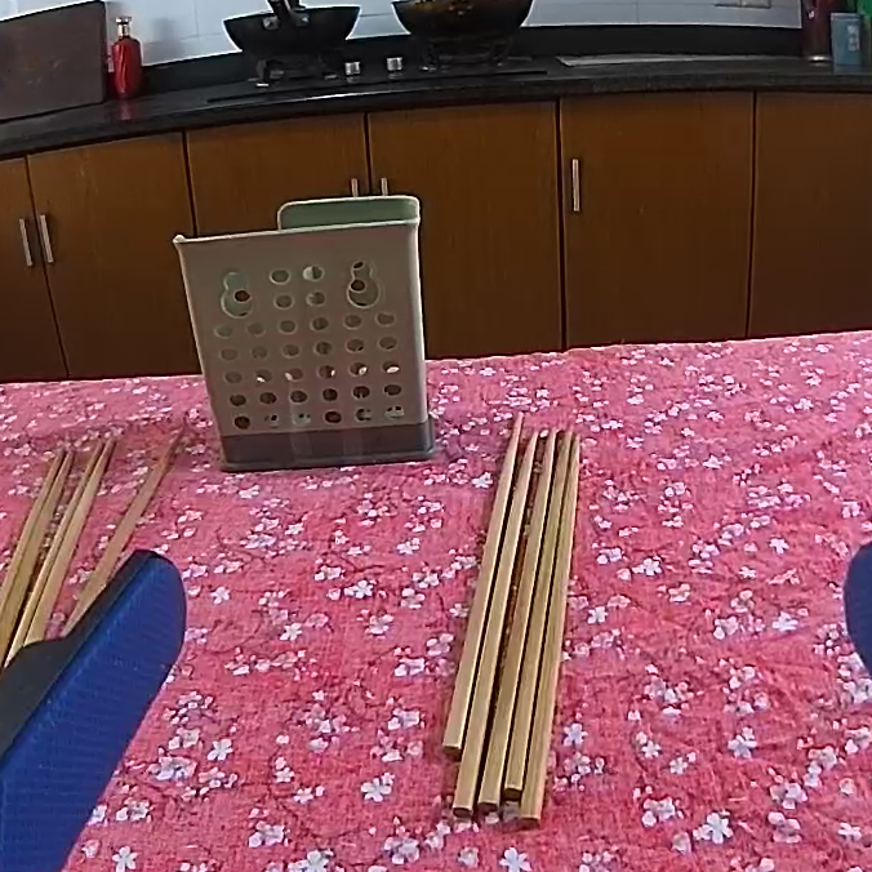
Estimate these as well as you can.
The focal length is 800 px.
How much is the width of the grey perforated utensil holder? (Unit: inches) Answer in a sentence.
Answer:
I'd estimate 5.1 inches.
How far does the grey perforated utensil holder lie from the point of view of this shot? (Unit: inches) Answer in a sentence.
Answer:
I'd estimate 16.8 inches.
